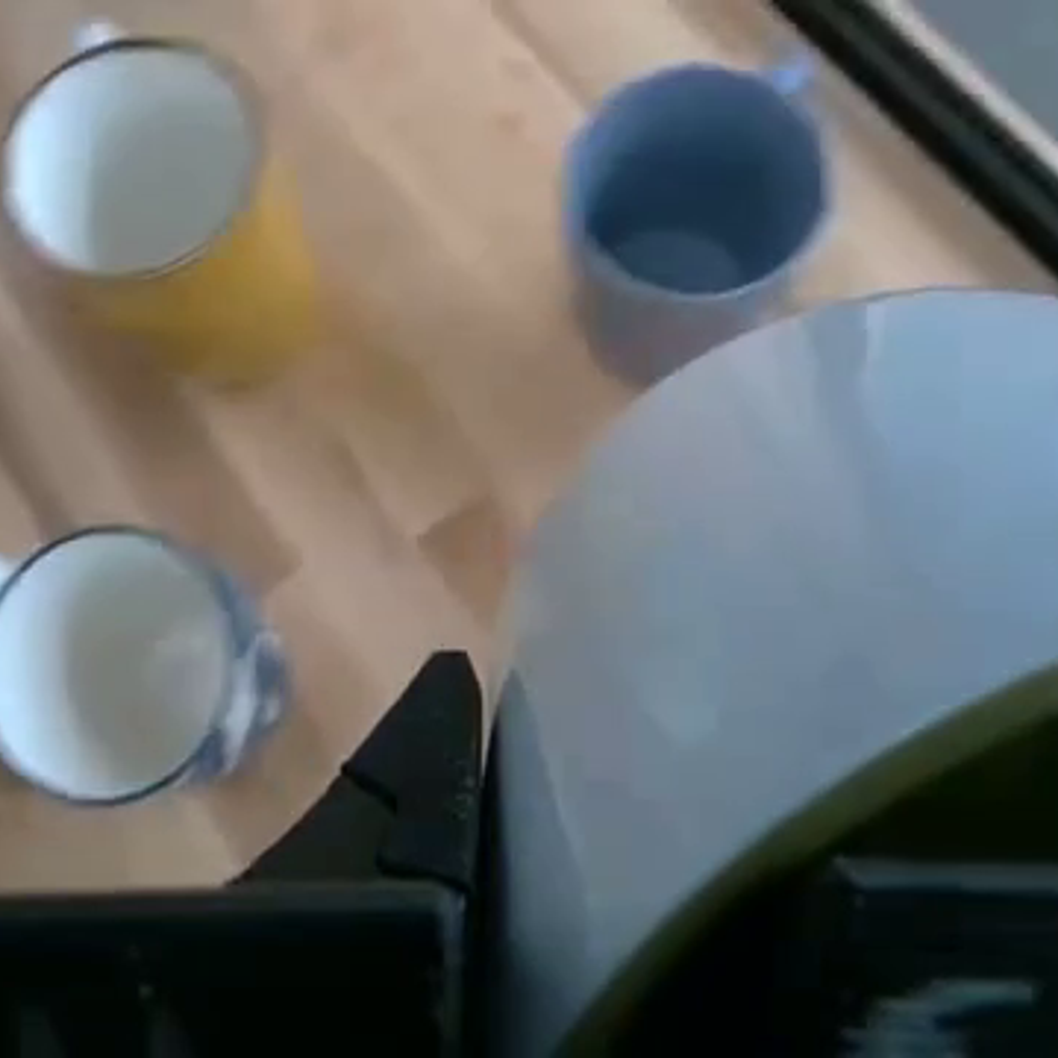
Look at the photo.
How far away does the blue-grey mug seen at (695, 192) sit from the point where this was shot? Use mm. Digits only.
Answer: 359
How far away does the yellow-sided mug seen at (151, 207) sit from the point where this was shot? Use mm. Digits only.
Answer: 333
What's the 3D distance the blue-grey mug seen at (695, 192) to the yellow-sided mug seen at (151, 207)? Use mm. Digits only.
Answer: 200
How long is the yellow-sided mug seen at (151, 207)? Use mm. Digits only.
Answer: 135
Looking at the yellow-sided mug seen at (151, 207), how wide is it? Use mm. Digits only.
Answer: 83
